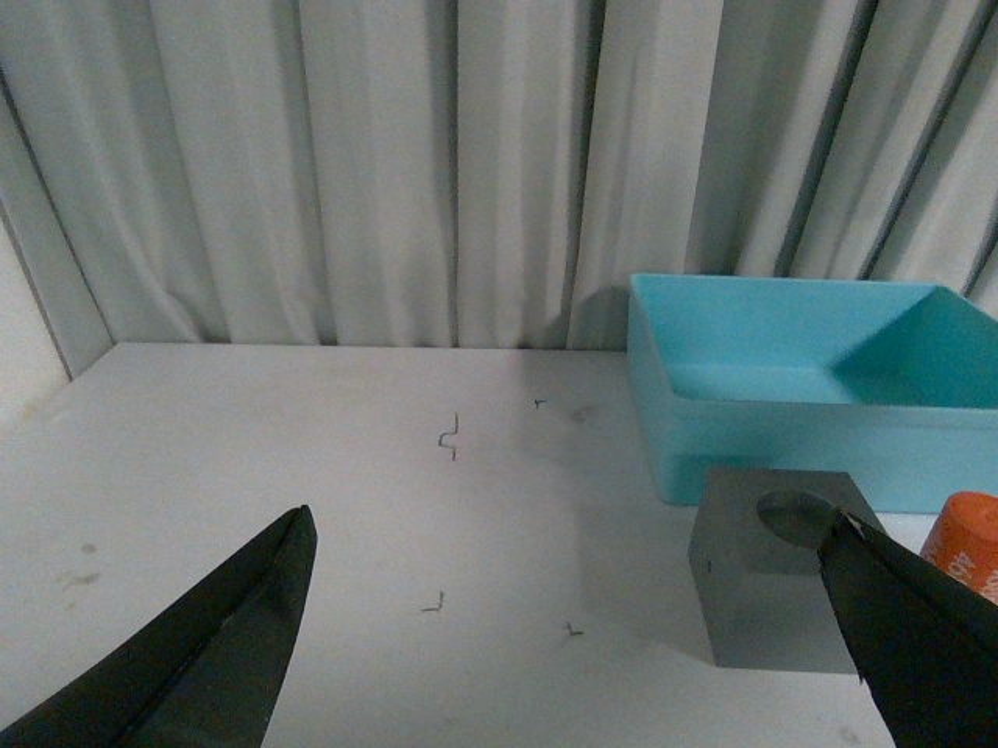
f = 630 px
Report the distance the orange cylinder at pixel (961, 544) lies ahead of the fingertips along the gripper's heading. A rough figure will do. Don't use digits.

eighteen centimetres

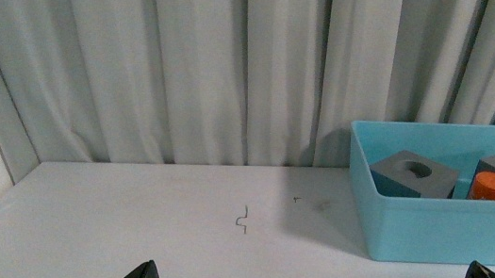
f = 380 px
Report the distance the blue box at pixel (456, 230) lies ahead of the fingertips along the gripper's heading. A rough figure will do. Don't use digits.

twenty-eight centimetres

